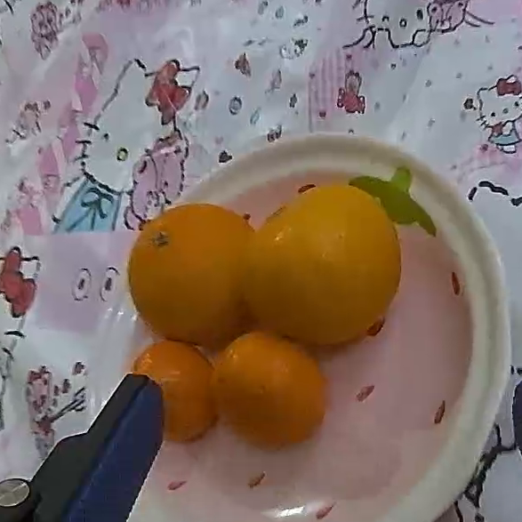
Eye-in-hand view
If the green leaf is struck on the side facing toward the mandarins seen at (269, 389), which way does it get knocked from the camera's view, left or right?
Right.

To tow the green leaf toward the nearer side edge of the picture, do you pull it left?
No.

